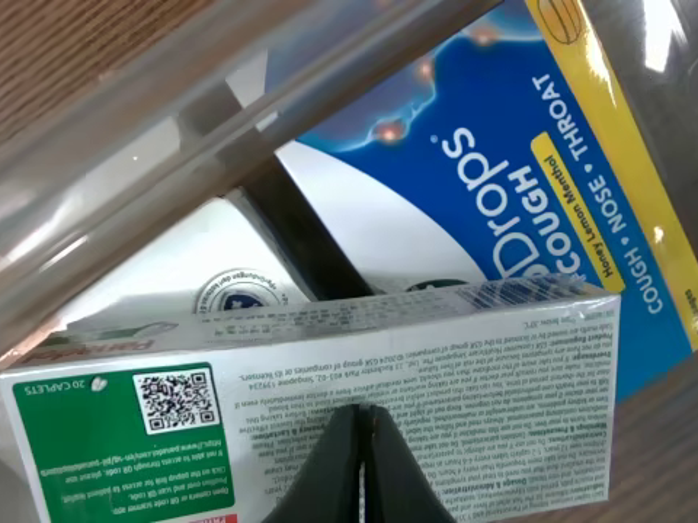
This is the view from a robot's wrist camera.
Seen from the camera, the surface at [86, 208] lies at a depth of 14.0 centimetres.
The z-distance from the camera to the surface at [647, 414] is 17.3 centimetres.
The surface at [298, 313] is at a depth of 10.1 centimetres.
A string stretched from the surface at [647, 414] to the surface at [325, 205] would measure 15.2 centimetres.
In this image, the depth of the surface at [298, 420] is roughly 9.0 centimetres.
